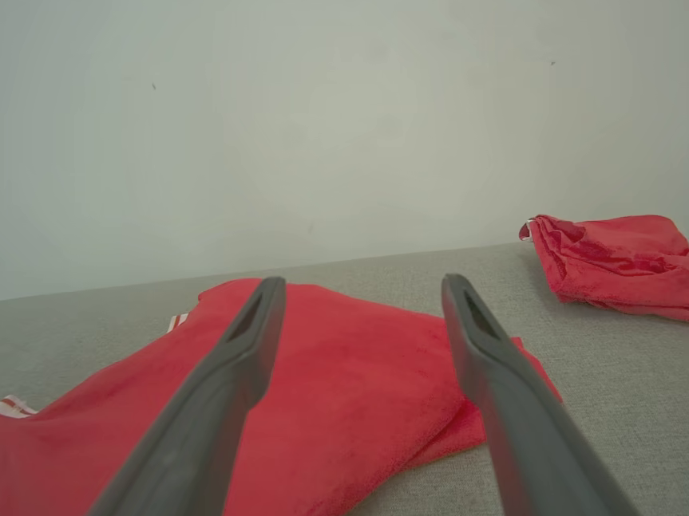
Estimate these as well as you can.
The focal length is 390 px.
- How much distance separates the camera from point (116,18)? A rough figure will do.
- Depth: 23 inches.
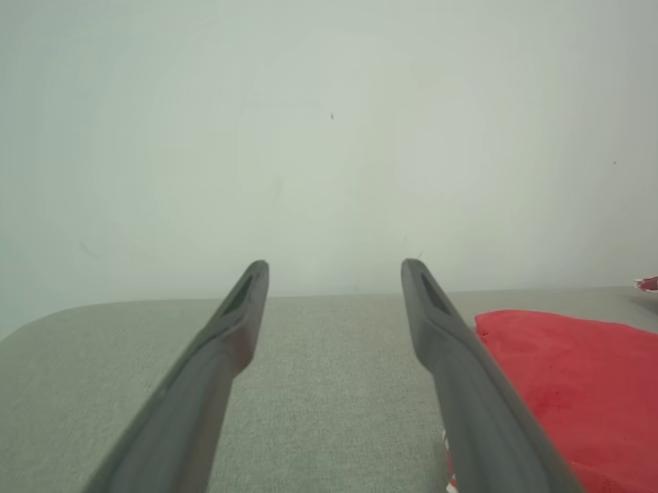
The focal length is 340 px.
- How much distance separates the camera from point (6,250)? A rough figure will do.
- Depth: 21 inches.
